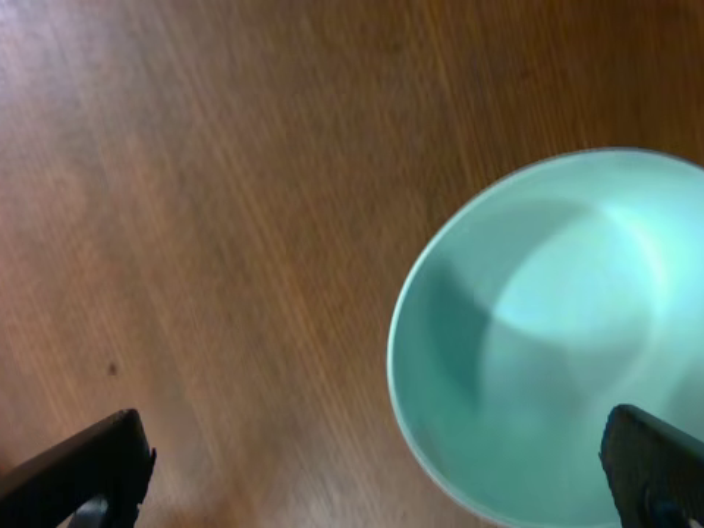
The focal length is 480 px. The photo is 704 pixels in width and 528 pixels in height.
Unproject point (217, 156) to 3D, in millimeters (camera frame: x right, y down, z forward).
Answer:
(-48, -39, 174)

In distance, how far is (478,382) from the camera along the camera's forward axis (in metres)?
0.18

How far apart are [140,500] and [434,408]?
0.340ft

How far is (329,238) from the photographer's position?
179mm

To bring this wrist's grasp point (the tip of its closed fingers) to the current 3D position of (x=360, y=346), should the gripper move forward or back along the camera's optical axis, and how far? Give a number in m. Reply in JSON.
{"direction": "forward", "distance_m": 0.092}

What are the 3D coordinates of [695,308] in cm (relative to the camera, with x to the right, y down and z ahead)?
(12.1, 1.6, 15.8)

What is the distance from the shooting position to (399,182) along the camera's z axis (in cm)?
17.3

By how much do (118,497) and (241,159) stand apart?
0.12 meters

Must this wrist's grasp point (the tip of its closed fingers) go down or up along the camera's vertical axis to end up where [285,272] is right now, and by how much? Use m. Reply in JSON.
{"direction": "up", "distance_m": 0.031}

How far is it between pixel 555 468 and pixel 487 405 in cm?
3.3

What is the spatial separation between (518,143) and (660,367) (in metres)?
0.10

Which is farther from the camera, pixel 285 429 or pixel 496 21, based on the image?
pixel 285 429

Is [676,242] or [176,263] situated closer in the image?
[676,242]

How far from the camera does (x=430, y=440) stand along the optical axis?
0.15 m

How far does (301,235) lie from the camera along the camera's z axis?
0.18 m

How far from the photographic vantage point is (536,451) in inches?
7.02

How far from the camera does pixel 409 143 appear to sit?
0.17 metres

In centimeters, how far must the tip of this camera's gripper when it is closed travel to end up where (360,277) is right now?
9.1

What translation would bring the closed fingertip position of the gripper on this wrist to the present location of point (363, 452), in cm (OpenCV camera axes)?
(0.0, 4.4, 10.1)

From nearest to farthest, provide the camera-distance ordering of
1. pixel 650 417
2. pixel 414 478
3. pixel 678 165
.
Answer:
1. pixel 650 417
2. pixel 678 165
3. pixel 414 478

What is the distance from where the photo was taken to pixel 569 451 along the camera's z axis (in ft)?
0.58

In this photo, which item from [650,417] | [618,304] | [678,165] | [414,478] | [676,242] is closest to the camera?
[650,417]

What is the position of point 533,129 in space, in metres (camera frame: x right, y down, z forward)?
(0.065, -0.048, 0.167)

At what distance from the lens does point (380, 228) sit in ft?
0.58

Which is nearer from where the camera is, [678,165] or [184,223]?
[678,165]

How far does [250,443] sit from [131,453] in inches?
4.42

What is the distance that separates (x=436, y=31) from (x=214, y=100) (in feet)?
0.27
